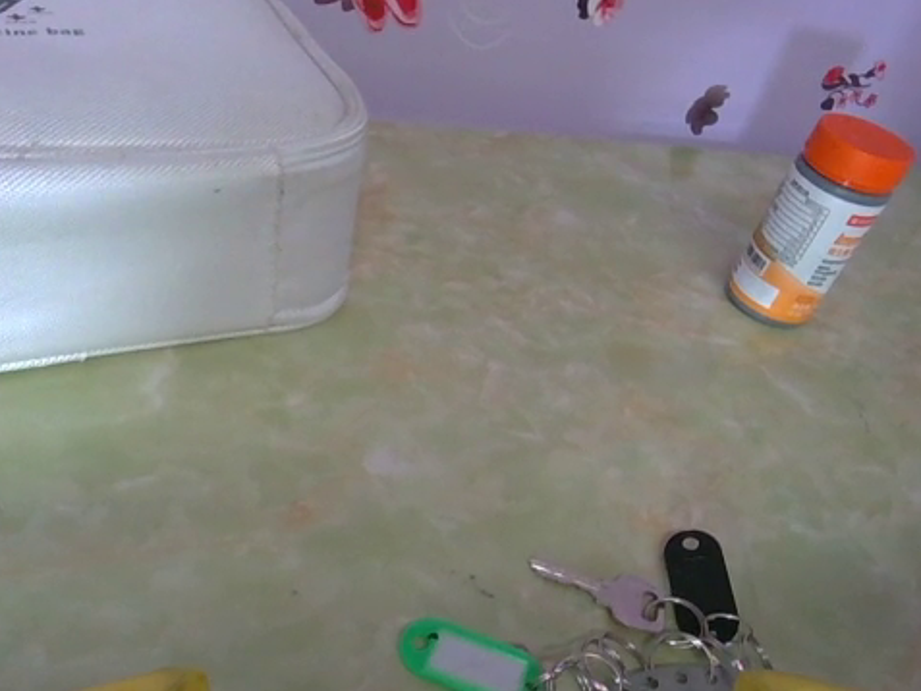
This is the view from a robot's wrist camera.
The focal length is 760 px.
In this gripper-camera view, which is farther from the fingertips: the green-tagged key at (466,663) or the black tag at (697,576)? The black tag.
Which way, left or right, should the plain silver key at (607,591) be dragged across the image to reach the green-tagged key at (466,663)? Left.
